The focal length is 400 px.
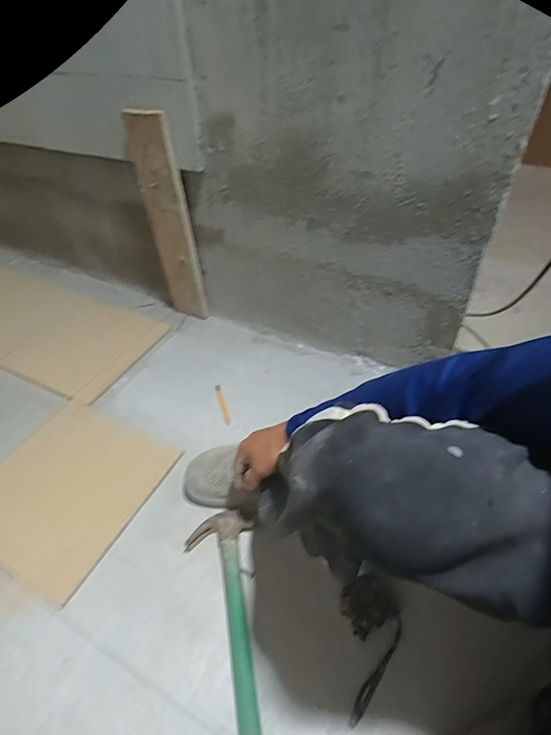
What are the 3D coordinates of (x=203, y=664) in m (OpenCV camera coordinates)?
(-0.097, 0.403, 0.545)

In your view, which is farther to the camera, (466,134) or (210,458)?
(210,458)

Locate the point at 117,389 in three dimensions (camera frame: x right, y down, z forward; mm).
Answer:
(-347, 49, 881)

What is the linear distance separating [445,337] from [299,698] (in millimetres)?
628

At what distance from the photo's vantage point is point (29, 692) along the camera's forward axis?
52.2 cm

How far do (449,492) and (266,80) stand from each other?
2.276 ft

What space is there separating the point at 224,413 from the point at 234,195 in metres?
0.444

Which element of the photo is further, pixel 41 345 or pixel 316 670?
pixel 41 345

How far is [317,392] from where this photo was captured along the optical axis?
3.076 ft

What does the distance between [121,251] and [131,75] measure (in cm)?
46.5

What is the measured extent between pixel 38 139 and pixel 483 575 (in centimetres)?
117.9

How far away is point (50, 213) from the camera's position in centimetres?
110.4

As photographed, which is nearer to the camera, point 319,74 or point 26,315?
point 319,74

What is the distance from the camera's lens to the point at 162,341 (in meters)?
1.019

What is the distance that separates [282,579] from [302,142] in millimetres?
702

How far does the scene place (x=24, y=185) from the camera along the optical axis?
1075 millimetres

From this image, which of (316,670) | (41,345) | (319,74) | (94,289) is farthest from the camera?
(94,289)

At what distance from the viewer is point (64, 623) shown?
1.901ft

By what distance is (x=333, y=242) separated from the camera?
77.0cm

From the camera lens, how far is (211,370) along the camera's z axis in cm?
97.3

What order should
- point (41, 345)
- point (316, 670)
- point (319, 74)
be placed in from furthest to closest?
point (41, 345)
point (319, 74)
point (316, 670)

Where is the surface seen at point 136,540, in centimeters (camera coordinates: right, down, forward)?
(-22.7, 28.2, 65.7)

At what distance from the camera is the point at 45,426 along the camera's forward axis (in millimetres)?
830
